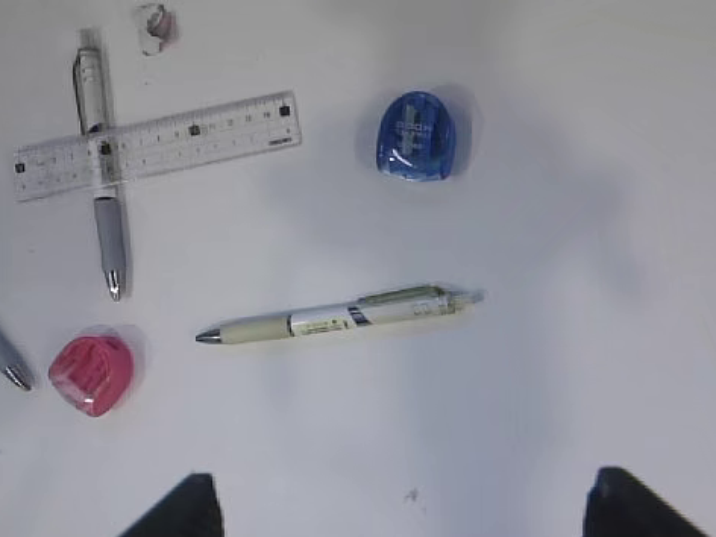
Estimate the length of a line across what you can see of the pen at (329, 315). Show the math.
Real span ≈ 15.0 cm
Endpoints: (197, 335), (479, 293)
Span in the image = √((479 - 197)² + (335 - 293)²) = 285 px
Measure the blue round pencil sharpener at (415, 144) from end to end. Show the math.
Real span ≈ 4.2 cm
Endpoints: (411, 180), (423, 91)
Span in the image = √((423 - 411)² + (180 - 91)²) = 90 px
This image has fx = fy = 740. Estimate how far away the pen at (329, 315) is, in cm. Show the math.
Distance = focal length × real span / span in the image = 740 × 15.0 / 285 = 38.9 cm
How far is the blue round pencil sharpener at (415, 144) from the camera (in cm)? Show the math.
Distance = focal length × real span / span in the image = 740 × 4.2 / 90 = 34.5 cm
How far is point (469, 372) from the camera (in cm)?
36.6
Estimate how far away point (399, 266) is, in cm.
37.5
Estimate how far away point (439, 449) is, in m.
0.370
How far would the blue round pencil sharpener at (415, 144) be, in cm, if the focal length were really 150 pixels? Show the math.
Distance = focal length × real span / span in the image = 150 × 4.2 / 90 = 7.0 cm
